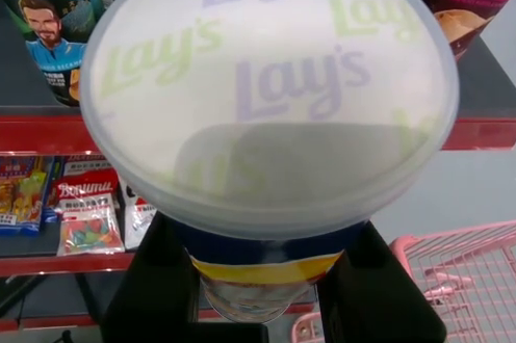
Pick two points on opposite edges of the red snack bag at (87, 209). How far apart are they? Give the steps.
Real size ≈ 16.4 cm
Edges: (86, 173), (90, 253)
Size in pixels = √((90 − 86)² + (253 − 173)²) = 80 px
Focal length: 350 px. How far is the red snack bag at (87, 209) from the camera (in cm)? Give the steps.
Distance = focal length × real size / size in pixels = 350 × 16.4 / 80 = 71.7 cm
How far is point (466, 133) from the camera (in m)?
0.389
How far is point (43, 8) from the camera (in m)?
0.242
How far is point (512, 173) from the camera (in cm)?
148.6
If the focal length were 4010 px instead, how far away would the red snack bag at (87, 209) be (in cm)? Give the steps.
Distance = focal length × real size / size in pixels = 4010 × 16.4 / 80 = 822.0 cm
